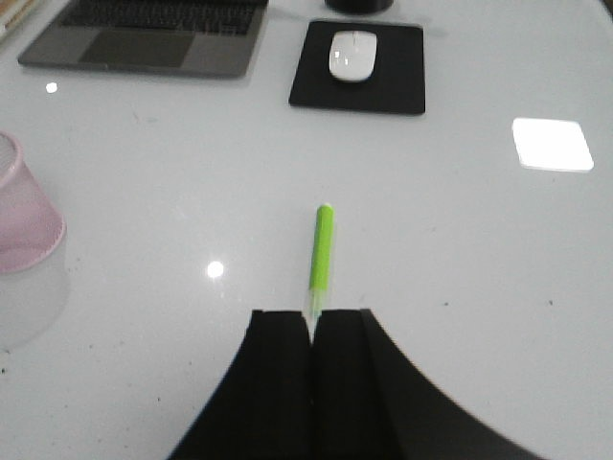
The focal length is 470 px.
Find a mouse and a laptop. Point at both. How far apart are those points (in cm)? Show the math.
Mouse: at (354, 47), depth ≈ 60.3 cm
Laptop: at (177, 37), depth ≈ 64.9 cm
Difference across the image ≈ 23.9 cm
Depth difference = 64.9 − 60.3 = 4.6 cm
Total distance = √(difference across the image² + depth difference²) = √(23.9² + 4.6²) = 24.3 cm
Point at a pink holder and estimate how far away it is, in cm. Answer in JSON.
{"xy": [33, 229], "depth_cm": 41.0}
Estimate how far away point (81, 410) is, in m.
0.351
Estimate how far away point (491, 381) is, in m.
0.362
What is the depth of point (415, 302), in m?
0.405
